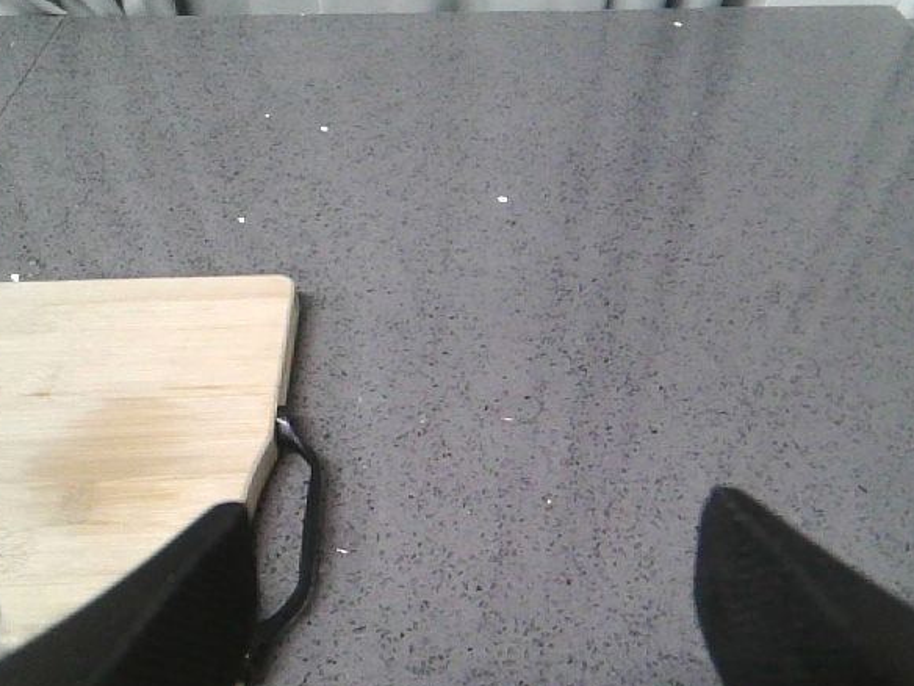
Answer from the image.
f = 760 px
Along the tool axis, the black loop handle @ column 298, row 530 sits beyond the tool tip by 16.9 centimetres.
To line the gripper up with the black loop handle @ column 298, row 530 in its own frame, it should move 7.4 centimetres to the left and 11.2 centimetres down.
